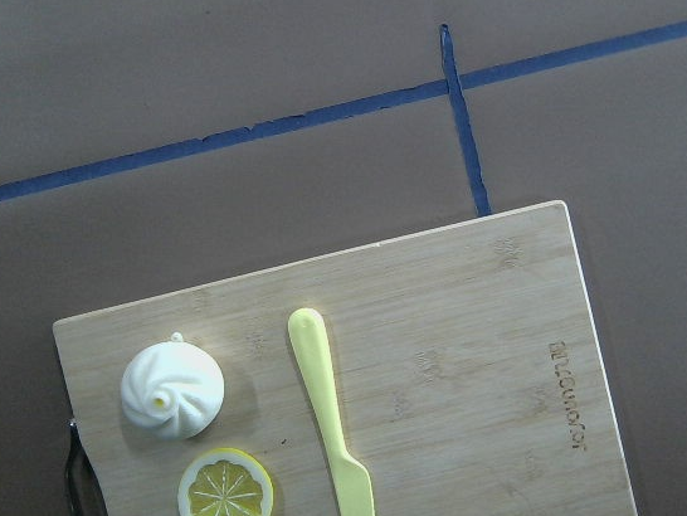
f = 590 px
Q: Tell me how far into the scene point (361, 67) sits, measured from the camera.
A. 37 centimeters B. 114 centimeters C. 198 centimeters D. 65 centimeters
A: A.
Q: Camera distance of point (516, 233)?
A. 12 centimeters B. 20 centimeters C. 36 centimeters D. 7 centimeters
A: C.
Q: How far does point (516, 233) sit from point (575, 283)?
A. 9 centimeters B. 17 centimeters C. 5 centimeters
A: C.
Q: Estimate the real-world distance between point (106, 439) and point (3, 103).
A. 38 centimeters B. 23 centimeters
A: B.
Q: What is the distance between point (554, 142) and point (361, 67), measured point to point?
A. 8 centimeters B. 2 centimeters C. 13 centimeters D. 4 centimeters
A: C.
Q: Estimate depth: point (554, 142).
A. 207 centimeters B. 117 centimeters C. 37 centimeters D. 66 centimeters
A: C.
